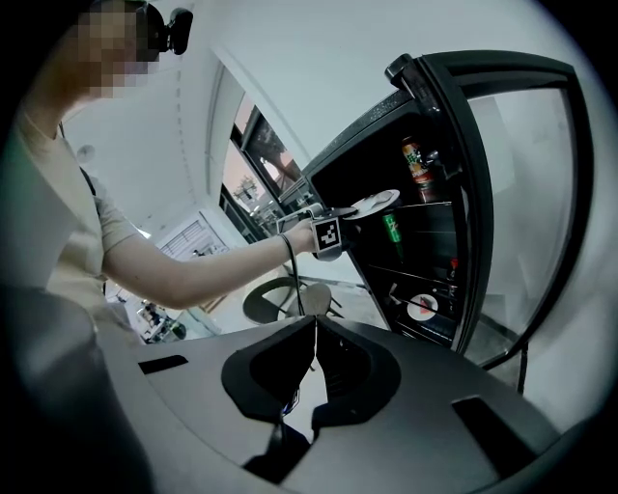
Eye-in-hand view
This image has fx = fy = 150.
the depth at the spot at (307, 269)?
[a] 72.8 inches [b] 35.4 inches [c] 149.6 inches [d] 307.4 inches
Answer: a
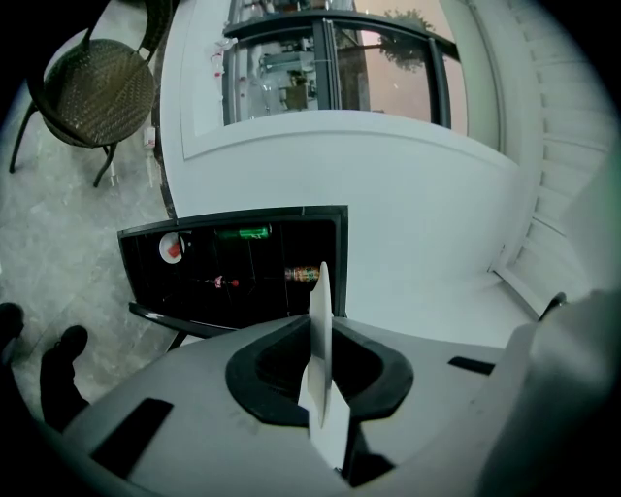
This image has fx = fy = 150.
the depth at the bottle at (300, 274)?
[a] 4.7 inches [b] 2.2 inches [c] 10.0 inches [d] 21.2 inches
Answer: d
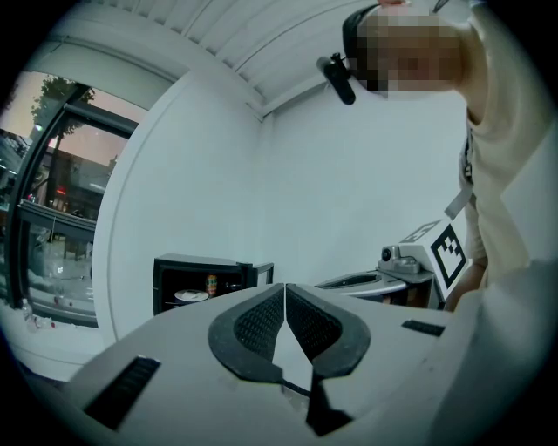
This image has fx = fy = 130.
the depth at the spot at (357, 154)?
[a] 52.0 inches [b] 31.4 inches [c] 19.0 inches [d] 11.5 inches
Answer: b
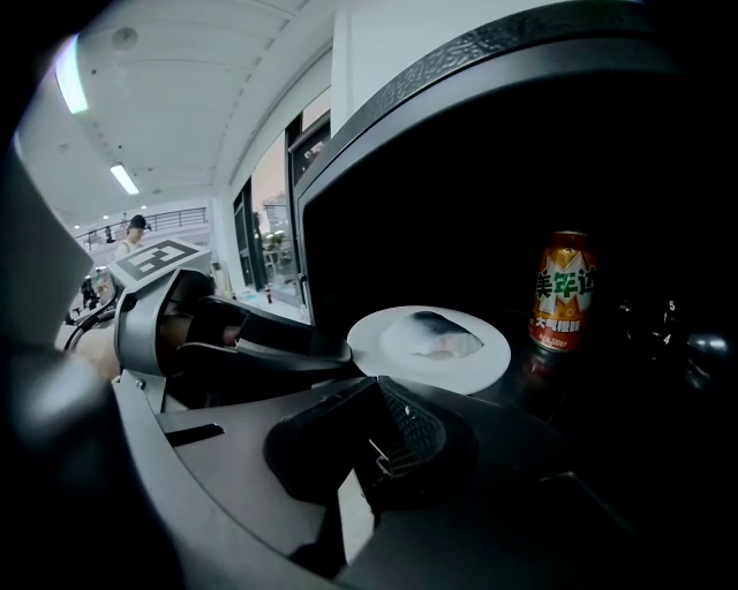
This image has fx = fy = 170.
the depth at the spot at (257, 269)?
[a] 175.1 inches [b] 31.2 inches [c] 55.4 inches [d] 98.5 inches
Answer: d
